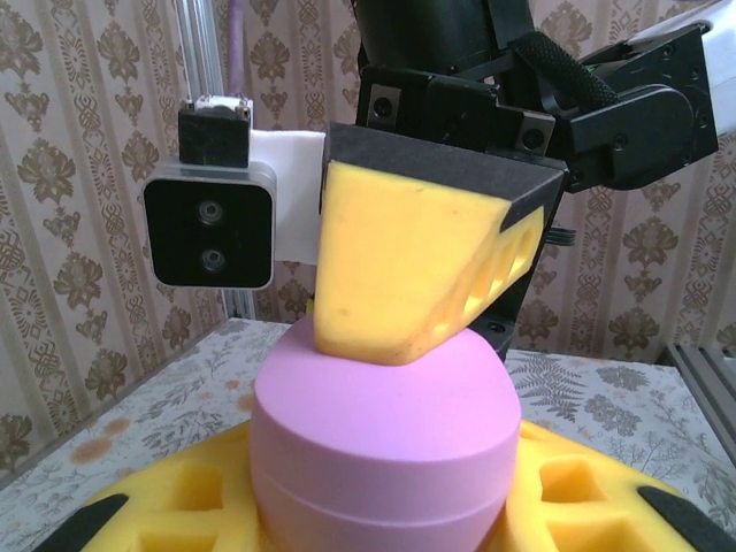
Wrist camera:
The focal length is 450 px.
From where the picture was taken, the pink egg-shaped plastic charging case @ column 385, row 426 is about 5.4 centimetres away.
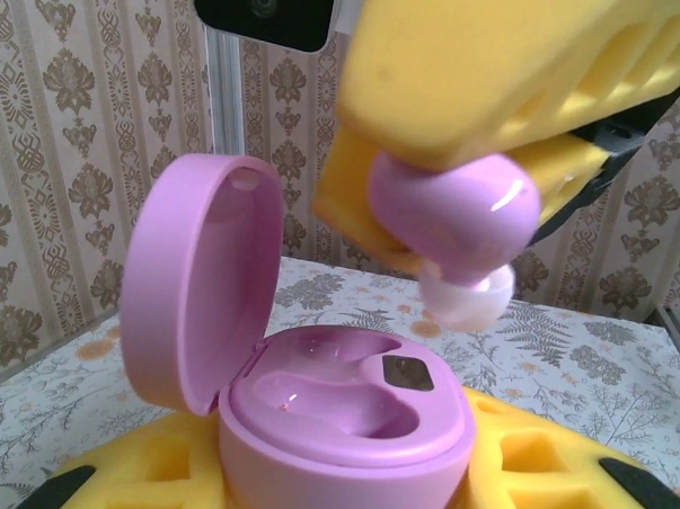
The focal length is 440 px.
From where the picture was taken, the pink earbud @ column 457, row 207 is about 4.8 centimetres away.
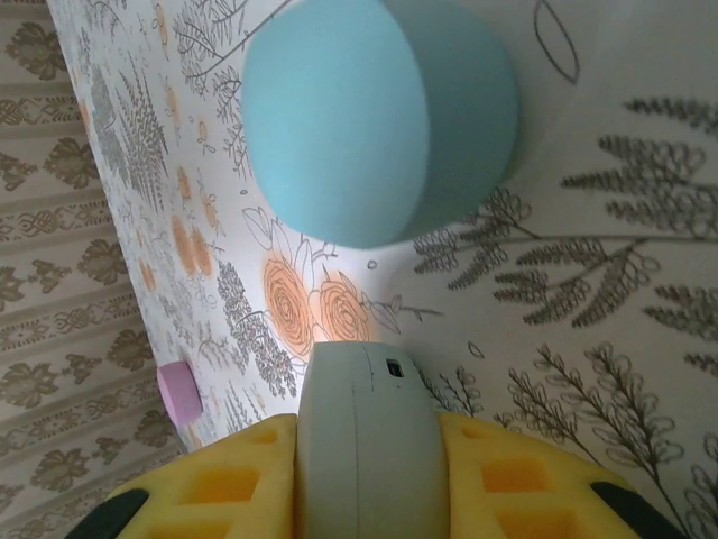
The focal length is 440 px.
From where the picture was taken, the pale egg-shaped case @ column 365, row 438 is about 7.4 centimetres away.
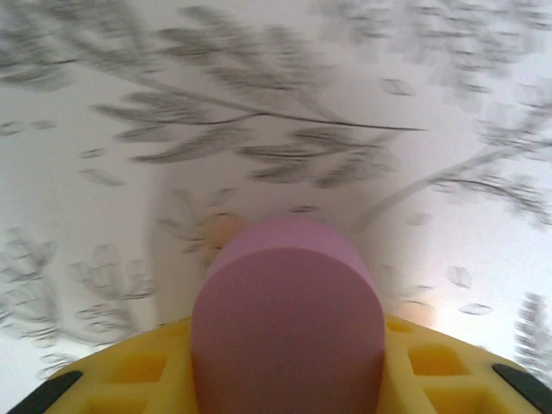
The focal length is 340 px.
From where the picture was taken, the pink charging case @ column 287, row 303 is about 6.3 centimetres away.
